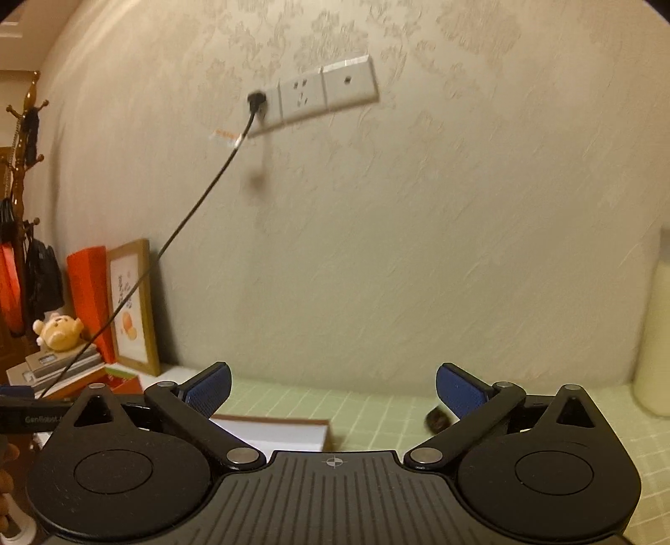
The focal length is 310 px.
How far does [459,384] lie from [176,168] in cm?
73.4

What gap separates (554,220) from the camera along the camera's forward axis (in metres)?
0.372

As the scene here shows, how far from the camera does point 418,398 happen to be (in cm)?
47.7

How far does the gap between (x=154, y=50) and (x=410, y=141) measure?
2.632ft

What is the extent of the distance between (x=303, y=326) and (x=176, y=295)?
1.184ft

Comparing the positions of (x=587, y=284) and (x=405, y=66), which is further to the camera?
(x=405, y=66)

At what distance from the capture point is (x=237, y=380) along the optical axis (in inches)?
24.34

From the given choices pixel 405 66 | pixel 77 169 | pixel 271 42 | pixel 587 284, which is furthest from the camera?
pixel 77 169

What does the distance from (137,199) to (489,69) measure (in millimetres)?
856

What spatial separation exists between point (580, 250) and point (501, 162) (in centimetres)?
18.0

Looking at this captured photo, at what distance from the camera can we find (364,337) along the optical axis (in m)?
0.534

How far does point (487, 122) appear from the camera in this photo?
37.9 cm

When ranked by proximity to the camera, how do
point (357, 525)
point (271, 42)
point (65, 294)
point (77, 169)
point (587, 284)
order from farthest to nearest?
point (65, 294)
point (77, 169)
point (271, 42)
point (587, 284)
point (357, 525)

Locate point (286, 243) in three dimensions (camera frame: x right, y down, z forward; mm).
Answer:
(-87, -81, 554)

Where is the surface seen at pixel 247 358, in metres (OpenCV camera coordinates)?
(-0.190, 0.149, 0.649)

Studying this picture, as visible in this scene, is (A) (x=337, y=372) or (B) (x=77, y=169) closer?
(A) (x=337, y=372)

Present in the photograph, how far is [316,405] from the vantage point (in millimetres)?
503

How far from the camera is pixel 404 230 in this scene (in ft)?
1.541

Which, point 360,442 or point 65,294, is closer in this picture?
point 360,442

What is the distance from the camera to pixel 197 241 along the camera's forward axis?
0.639 m

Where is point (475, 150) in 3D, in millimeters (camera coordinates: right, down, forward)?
(208, -205, 398)

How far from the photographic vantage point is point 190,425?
0.067 m

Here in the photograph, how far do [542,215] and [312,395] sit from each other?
48.2cm
